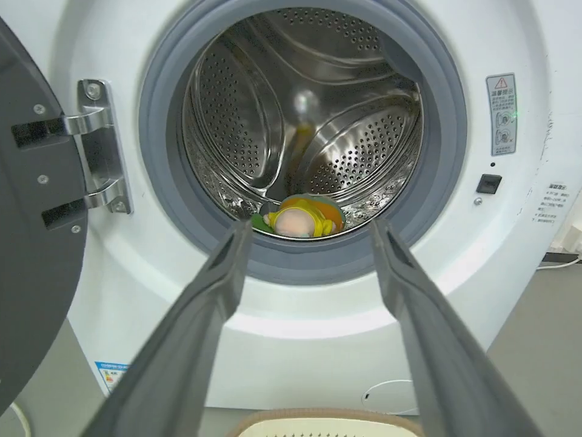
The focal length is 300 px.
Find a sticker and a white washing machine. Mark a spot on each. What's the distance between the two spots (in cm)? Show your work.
Sticker: pixel (500, 84), depth ≈ 27.8 cm
White washing machine: pixel (430, 67), depth ≈ 26.9 cm
Difference across the image ≈ 7.2 cm
Depth difference = 27.8 - 26.9 = 0.9 cm
Total distance = sqrt(difference across the image^2 + depth difference^2) = sqrt(7.2^2 + 0.9^2) = 7.3 cm
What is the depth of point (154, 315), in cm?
39.5
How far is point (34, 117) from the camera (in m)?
0.225
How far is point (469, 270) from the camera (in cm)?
36.8
